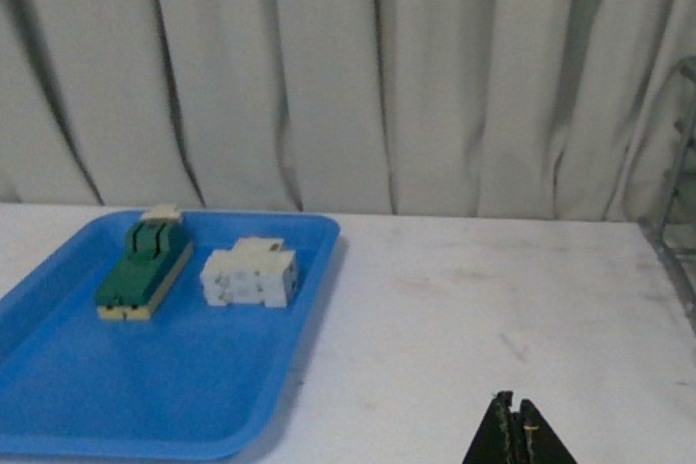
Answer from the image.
In reality, the white block is 8 cm wide.
From the lens, the green-and-cream switch is about 57 cm away.
